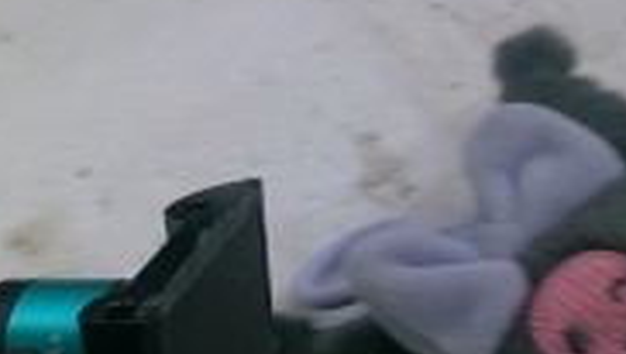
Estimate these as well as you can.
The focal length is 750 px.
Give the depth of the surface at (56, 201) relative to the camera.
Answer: approximately 16.7 centimeters
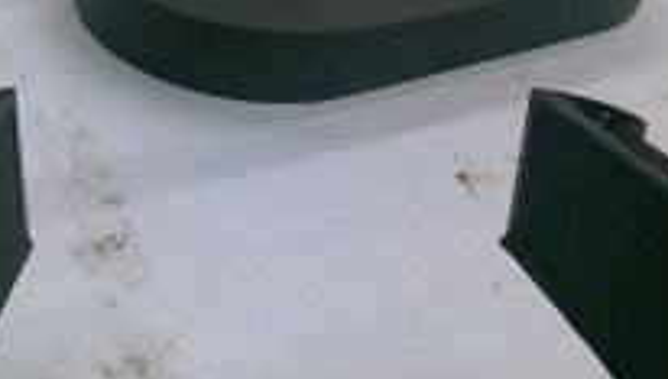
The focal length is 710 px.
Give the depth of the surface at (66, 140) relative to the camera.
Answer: approximately 21.4 centimeters
